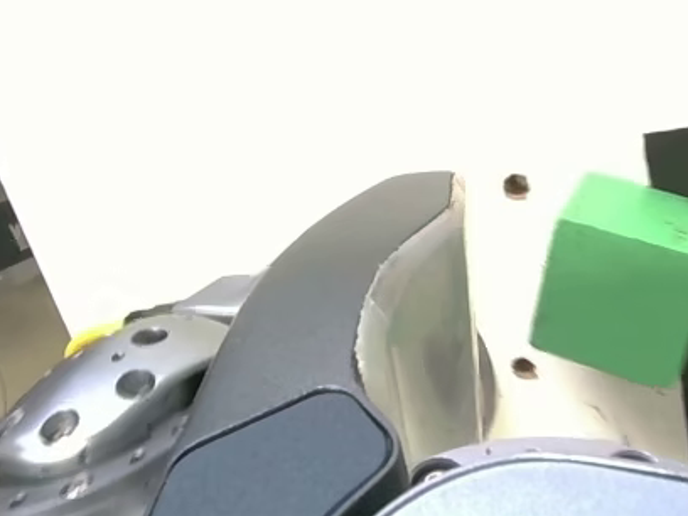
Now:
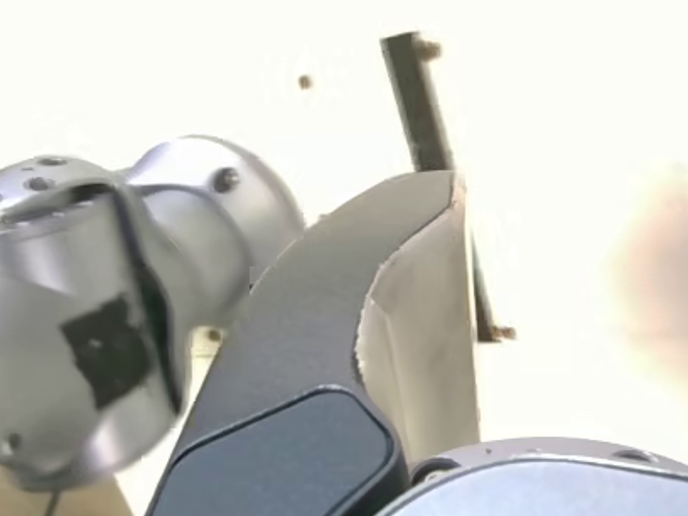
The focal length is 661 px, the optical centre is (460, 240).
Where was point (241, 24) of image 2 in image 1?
[428, 101]
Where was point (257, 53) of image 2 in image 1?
[447, 141]
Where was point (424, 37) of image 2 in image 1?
out of view
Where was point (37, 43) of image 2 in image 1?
[134, 110]
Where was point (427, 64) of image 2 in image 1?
out of view
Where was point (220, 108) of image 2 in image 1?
hidden
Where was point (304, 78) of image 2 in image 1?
[516, 180]
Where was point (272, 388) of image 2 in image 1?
on the gripper
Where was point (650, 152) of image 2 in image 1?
out of view
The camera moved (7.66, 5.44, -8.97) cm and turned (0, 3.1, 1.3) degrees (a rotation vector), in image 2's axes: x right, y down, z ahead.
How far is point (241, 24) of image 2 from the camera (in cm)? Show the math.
Same point in image 1: (428, 101)
Lens distortion: small
With the camera's turn undone = (428, 101) rotated by (0, -3.1, -1.3) degrees = (389, 102)
Shift in x = 389 - 241 = 148 px
Pixels from centre = 389 - 460 = -71 px
Depth = (focal length · move right - pixels from centre · move ahead) / shift = (661 · 7.66 - (-71) · (-8.97)) / 148 = (5063.26 - 636.87) / 148 = 4426.39 / 148 = 29.9 cm
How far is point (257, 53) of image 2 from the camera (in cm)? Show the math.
Same point in image 1: (447, 141)
Lens distortion: small
With the camera's turn undone = (447, 141) rotated by (0, -3.1, -1.3) degrees = (409, 141)
Shift in x = 409 - 257 = 152 px
Pixels from centre = 409 - 460 = -51 px
Depth = (focal length · move right - pixels from centre · move ahead) / shift = (661 · 7.66 - (-51) · (-8.97)) / 152 = (5063.26 - 457.47) / 152 = 4605.79 / 152 = 30.3 cm
